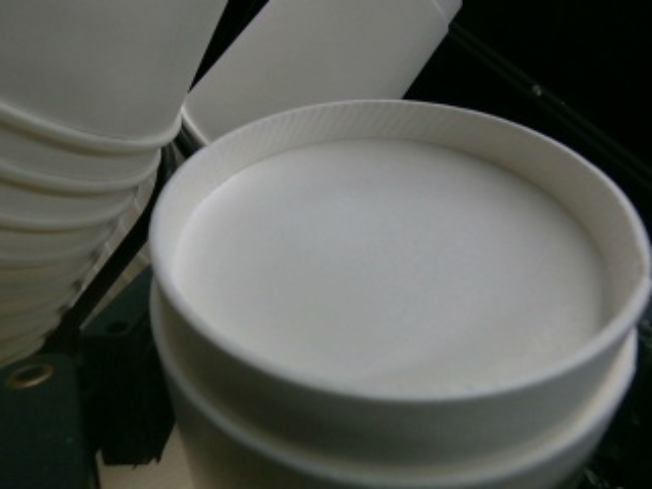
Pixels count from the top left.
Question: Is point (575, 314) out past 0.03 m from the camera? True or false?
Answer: True

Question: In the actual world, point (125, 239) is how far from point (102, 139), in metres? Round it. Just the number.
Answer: 0.05

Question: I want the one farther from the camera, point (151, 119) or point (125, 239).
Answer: point (125, 239)

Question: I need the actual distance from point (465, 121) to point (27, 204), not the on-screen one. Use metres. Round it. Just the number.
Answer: 0.11

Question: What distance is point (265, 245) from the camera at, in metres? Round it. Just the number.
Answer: 0.08

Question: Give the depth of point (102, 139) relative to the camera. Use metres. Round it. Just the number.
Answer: 0.11

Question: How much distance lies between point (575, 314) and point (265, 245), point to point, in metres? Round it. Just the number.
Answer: 0.05

